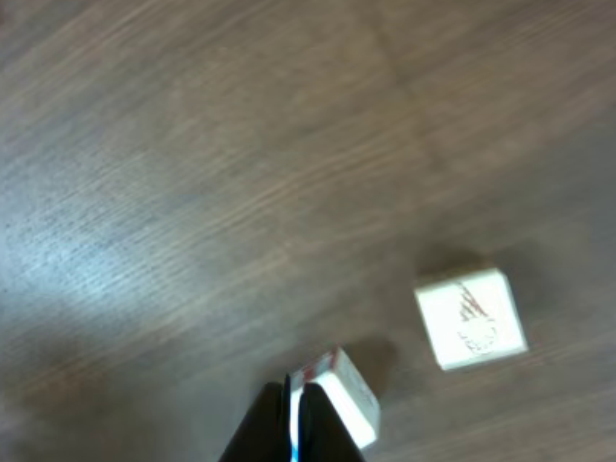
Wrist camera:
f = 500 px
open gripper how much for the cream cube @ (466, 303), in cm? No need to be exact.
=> 3 cm
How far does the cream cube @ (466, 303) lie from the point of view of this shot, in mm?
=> 174 mm
